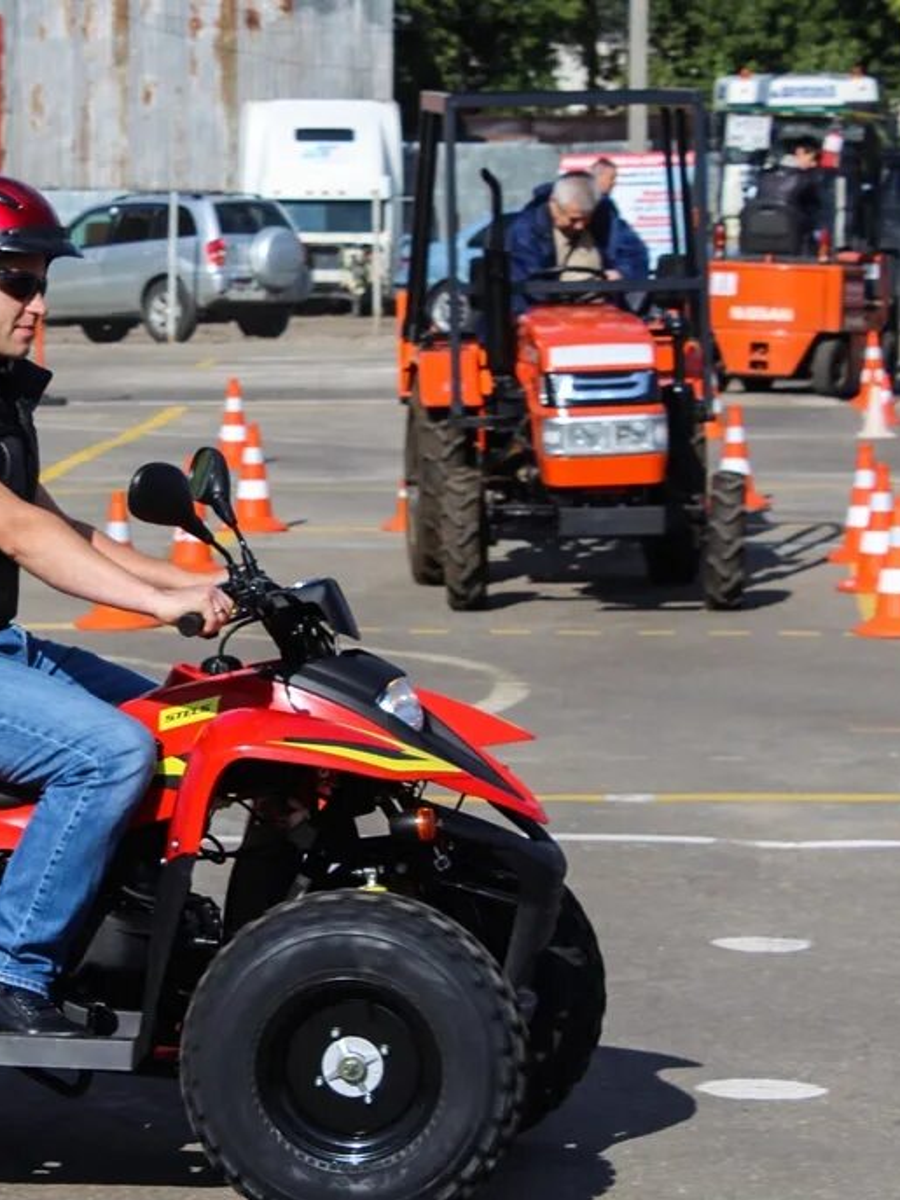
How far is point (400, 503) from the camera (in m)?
19.484
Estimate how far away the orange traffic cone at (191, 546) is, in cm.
1707.8
